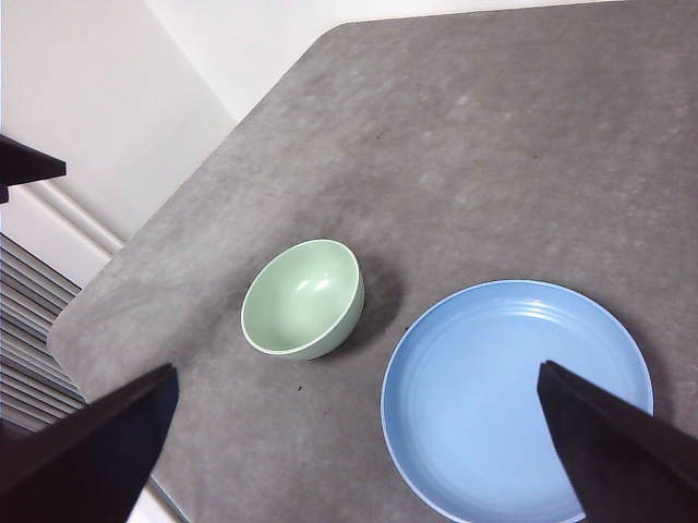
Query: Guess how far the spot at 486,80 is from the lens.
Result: Approximately 66.4 centimeters.
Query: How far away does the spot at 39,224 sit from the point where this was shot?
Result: I'd say 132.9 centimeters.
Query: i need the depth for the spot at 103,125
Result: Somewhere near 131.1 centimeters.
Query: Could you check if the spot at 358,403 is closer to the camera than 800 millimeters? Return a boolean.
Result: True
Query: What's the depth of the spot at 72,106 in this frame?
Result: Depth: 124.6 centimeters.
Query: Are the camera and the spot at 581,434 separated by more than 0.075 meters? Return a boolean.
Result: True
